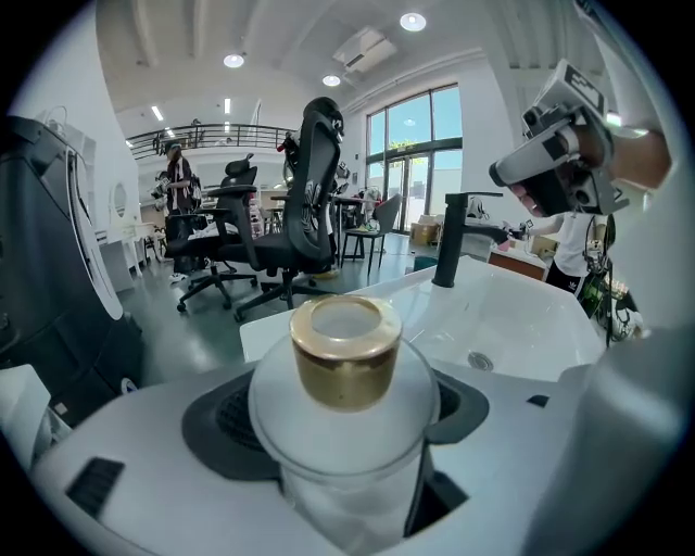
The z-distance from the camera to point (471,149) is 236 cm.
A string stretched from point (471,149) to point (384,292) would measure 435 cm.
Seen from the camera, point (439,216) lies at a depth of 356 cm.
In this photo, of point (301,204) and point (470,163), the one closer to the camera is point (301,204).
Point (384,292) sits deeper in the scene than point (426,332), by 7 cm.
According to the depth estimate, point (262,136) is 371 cm from the camera.
